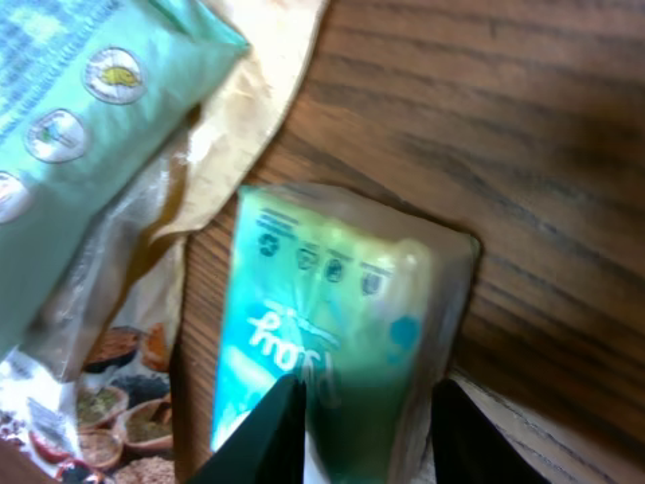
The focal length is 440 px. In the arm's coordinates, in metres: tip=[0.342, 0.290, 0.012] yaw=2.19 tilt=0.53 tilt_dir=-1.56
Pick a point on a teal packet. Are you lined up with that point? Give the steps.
Teal packet: pixel (83, 73)
Going straight down, the gripper lands at: (379, 400)
Error right in the image ~ -0.068 m
Error up in the image ~ 0.072 m
Image right, in the arm's axes = (cos(yaw), sin(yaw)) = (cos(2.19), sin(2.19)) = (-0.580, 0.814)
Image up, in the arm's axes = (-sin(yaw), cos(yaw)) = (-0.814, -0.580)
Move = error right * image right + error up * image up = -0.068 * (-0.580, 0.814) + 0.072 * (-0.814, -0.580) = (-0.019, -0.097) m
Goal = tip + move = (0.342, 0.290) + (-0.019, -0.097) = (0.323, 0.193) m
Length of the move = sqrt((-0.019)**2 + (-0.097)**2) = 0.099 m
Lined up (within 0.02 m)? 0.099 >= 0.02, so no
